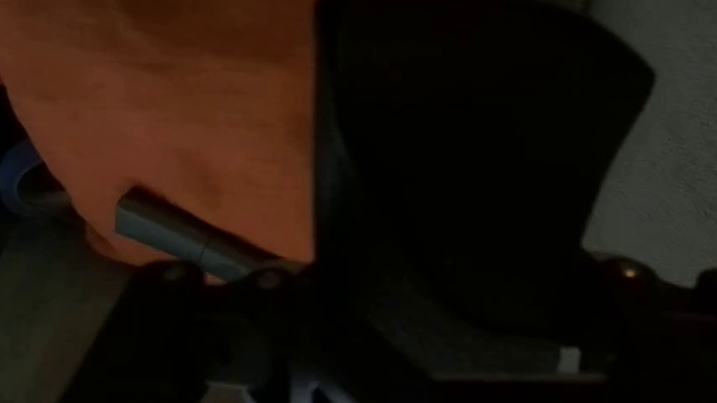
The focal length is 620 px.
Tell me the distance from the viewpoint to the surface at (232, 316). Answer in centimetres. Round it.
11 cm from the camera.
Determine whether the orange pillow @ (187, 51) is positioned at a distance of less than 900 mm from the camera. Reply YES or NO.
YES
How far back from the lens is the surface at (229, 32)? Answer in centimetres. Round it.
41 cm or so.
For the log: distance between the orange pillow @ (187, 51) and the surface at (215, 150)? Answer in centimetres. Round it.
~7 cm
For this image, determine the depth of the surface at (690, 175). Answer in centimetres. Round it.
Roughly 35 cm.
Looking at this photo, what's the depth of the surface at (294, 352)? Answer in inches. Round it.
I'd estimate 5 in.
